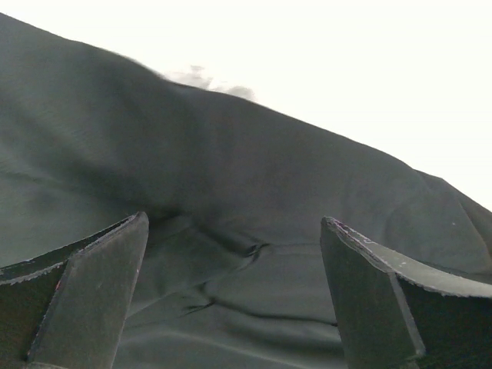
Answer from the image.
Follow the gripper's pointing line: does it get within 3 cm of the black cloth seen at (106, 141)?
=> no
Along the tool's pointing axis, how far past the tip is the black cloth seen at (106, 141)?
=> roughly 0.031 m
